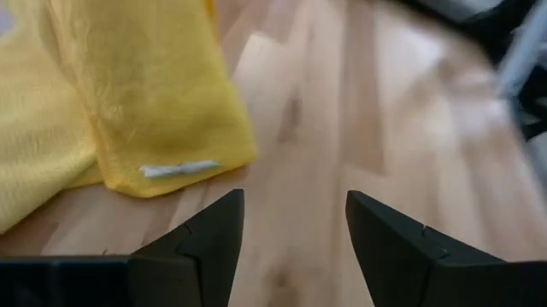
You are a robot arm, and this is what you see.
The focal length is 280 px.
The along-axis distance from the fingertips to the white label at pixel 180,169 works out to 3.9 centimetres.
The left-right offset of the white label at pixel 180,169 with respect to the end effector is 6.0 centimetres left.
